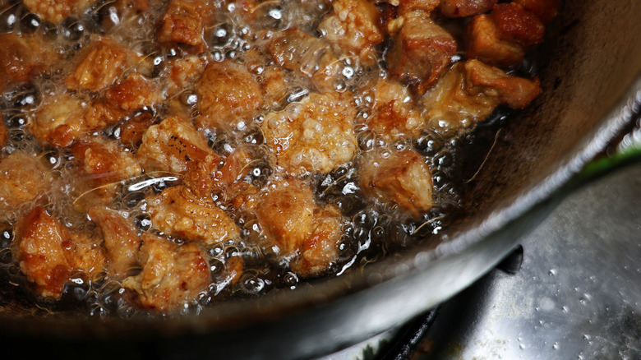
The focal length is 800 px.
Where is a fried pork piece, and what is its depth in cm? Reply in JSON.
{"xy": [474, 95], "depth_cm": 29.0}
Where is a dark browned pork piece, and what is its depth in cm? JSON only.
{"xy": [53, 253], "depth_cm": 27.3}
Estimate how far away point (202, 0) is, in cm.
31.9
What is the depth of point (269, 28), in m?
0.317
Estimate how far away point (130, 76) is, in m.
0.300
